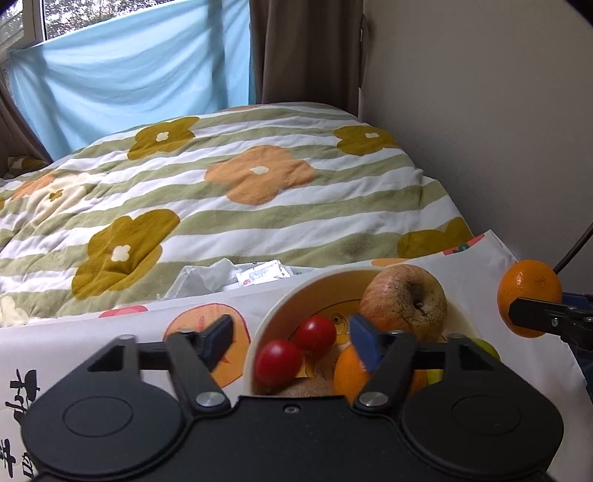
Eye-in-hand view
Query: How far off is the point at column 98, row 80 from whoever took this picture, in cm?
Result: Around 88.1 centimetres
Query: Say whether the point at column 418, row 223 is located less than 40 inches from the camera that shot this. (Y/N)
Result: Y
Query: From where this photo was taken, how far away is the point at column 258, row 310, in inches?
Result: Around 9.8 inches
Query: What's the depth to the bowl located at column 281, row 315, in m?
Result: Around 0.212 metres
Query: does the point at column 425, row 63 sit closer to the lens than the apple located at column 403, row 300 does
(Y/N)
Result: N
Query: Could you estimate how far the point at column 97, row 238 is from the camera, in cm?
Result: Around 56.8 centimetres
